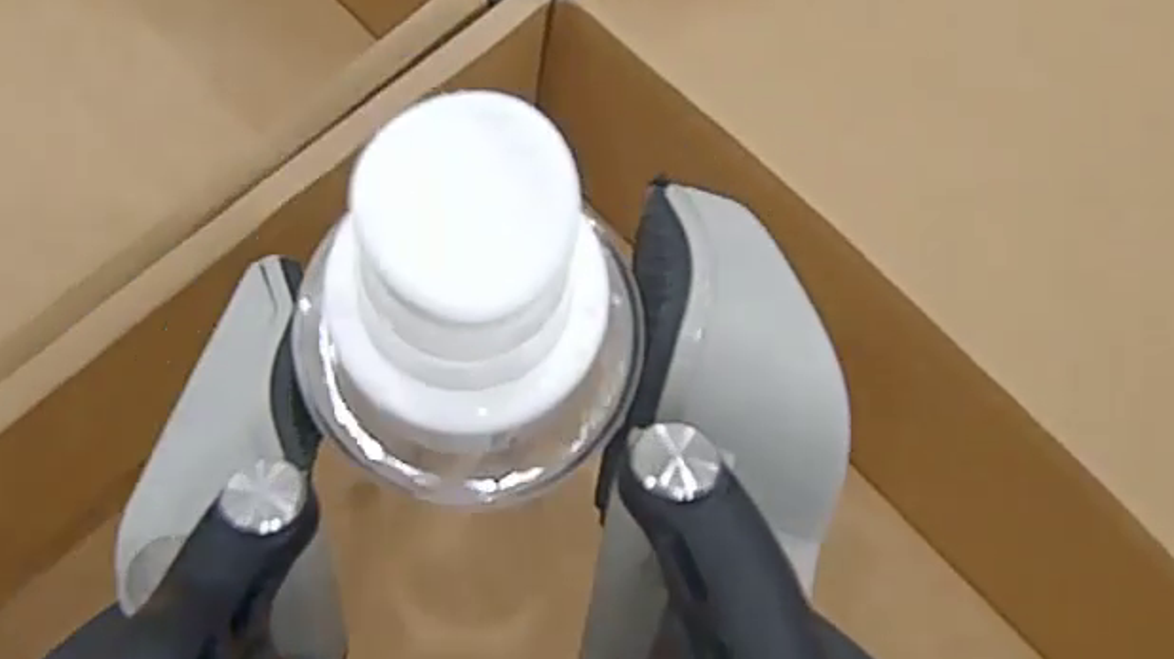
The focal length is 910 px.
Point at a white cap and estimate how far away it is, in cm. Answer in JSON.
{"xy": [468, 268], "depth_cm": 8.2}
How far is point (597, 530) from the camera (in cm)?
22.6
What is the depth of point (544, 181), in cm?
8.4
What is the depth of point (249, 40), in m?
0.27
